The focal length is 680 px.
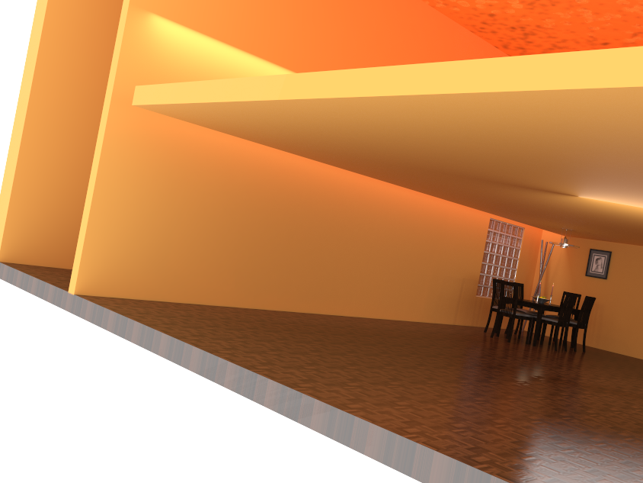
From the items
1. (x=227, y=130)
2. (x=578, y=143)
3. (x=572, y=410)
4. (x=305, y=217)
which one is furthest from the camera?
(x=305, y=217)

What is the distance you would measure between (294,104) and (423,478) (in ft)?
8.09

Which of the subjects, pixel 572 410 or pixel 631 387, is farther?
pixel 631 387

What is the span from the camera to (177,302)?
6.85 meters

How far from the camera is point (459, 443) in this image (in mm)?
3356

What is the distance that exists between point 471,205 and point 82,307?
5222 millimetres

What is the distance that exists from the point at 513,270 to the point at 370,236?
3596 millimetres

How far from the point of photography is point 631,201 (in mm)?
5887

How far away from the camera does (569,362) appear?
794 centimetres

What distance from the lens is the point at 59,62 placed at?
777 centimetres

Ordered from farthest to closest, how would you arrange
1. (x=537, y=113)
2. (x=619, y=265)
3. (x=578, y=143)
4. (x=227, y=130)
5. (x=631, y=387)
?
(x=619, y=265) → (x=631, y=387) → (x=227, y=130) → (x=578, y=143) → (x=537, y=113)

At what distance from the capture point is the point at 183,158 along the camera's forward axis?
6.70 meters

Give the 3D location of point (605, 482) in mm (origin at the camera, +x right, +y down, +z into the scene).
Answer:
(1329, 1128, 3120)

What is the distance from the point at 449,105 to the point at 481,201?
4.77 metres

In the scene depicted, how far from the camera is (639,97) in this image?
2.82 meters

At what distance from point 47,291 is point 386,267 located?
4223 millimetres

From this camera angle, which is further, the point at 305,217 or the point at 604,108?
the point at 305,217

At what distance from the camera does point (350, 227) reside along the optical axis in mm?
8389

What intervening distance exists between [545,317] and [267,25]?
5.32 m

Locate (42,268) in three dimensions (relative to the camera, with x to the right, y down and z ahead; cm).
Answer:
(-311, 31, 767)

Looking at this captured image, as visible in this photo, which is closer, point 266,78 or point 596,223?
point 266,78

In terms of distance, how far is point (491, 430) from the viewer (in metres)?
3.75

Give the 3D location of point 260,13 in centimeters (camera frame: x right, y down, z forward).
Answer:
(-63, -238, 710)
